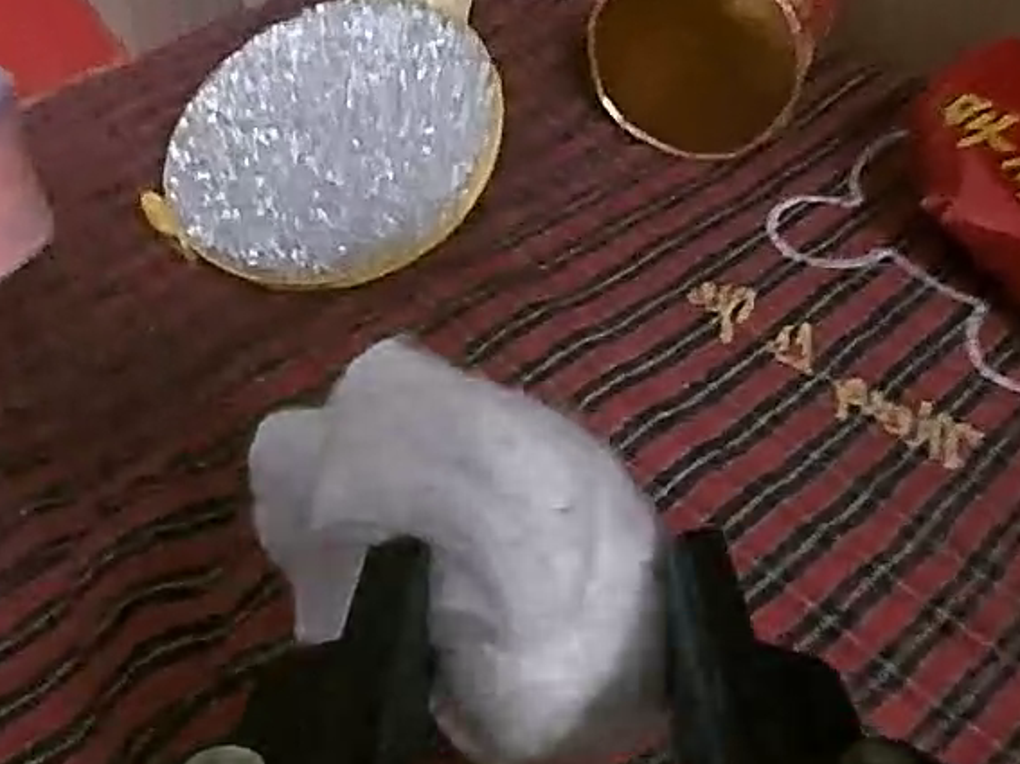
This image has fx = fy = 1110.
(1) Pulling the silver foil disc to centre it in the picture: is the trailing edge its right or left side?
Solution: Left.
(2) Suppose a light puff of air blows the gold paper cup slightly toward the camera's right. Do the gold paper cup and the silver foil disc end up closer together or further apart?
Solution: Further apart.
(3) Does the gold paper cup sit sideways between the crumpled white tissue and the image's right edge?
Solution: Yes.
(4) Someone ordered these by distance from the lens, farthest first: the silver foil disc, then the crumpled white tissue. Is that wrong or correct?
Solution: Correct.
